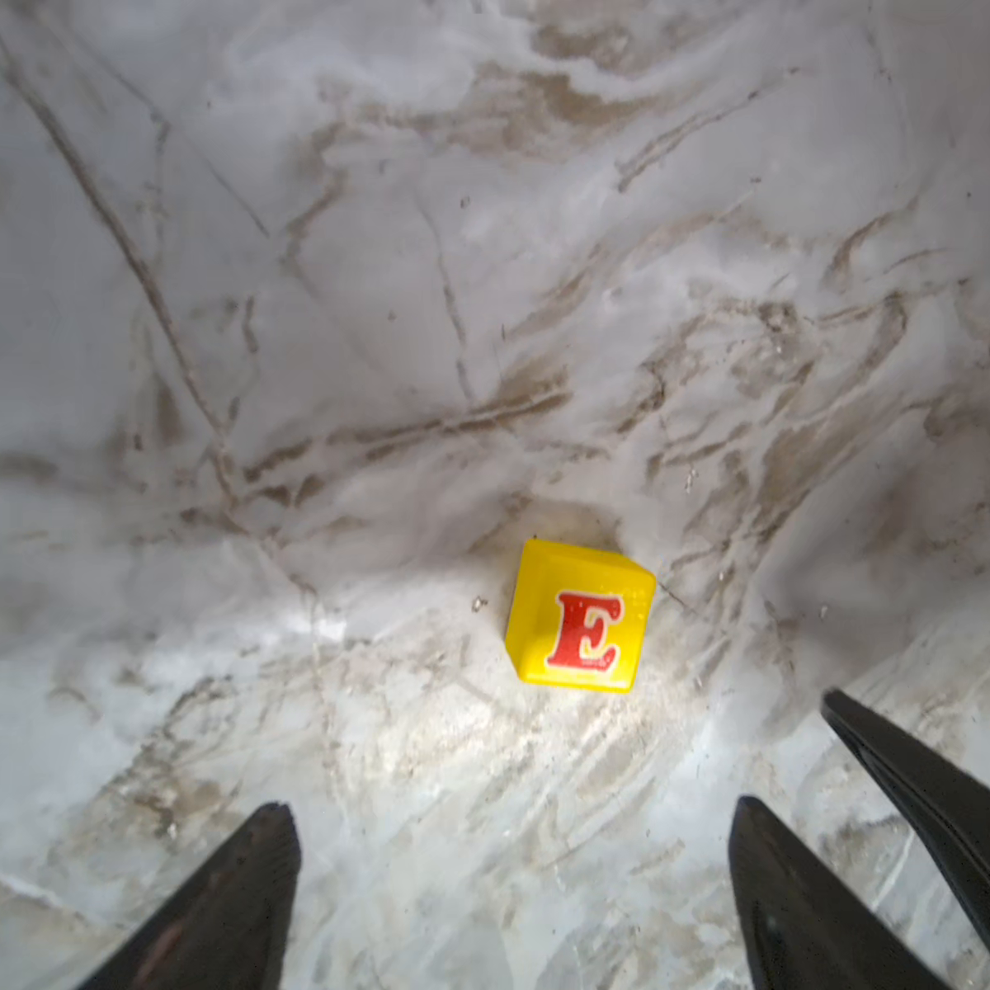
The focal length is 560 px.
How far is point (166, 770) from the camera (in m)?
0.134
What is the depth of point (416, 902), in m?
0.154
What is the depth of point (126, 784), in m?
0.132
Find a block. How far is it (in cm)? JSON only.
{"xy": [582, 600], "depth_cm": 12.6}
